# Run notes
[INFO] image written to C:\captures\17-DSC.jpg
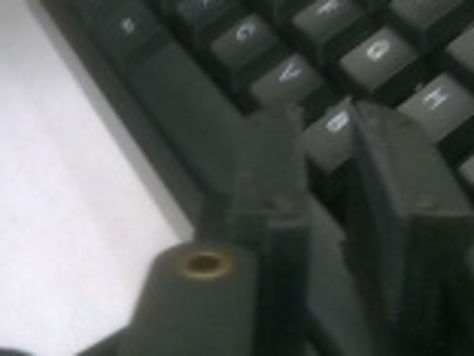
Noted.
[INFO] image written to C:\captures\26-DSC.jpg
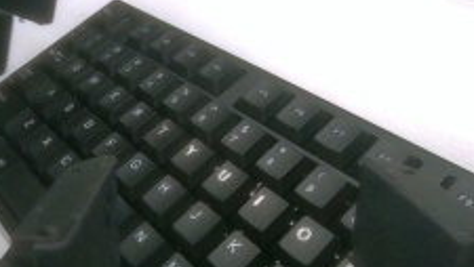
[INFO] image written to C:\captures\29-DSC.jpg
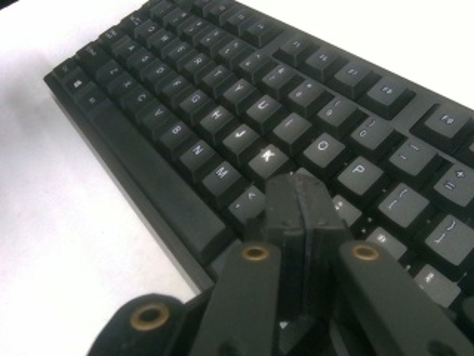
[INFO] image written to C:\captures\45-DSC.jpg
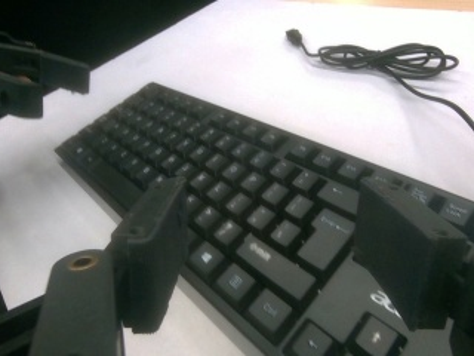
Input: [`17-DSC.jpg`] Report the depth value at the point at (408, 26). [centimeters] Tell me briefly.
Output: 14.7 centimeters, roughly.
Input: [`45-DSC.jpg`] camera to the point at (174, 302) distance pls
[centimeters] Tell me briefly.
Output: About 19.2 centimeters.
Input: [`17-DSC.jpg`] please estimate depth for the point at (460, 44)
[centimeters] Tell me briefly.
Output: It's roughly 13.9 centimeters from the lens.
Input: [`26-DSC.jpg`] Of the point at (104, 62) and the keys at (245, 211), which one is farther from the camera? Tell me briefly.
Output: That would be the point at (104, 62).
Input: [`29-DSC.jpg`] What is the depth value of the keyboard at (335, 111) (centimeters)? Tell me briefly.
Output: The keyboard at (335, 111) sits about 13.9 centimeters away.
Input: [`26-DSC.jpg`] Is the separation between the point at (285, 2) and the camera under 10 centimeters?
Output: no
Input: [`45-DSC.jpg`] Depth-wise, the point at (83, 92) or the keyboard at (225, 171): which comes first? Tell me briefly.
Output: The keyboard at (225, 171) is in front.
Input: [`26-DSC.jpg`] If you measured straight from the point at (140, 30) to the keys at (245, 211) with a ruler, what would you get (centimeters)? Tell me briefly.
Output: Straight line: 13.0 centimeters.
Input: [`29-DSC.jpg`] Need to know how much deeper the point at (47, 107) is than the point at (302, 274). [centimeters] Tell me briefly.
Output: About 16.0 centimeters further away.
